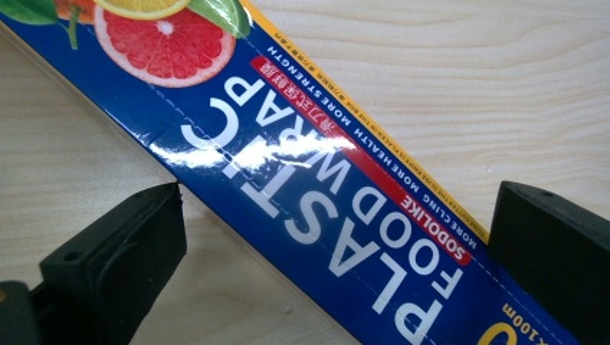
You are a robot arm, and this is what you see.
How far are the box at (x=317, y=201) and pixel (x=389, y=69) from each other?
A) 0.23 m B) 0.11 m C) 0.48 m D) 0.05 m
B
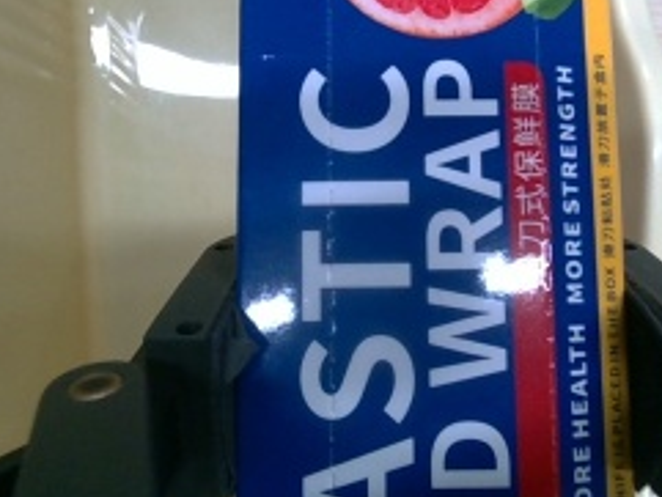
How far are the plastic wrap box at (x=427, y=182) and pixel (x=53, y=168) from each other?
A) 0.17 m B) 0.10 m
A
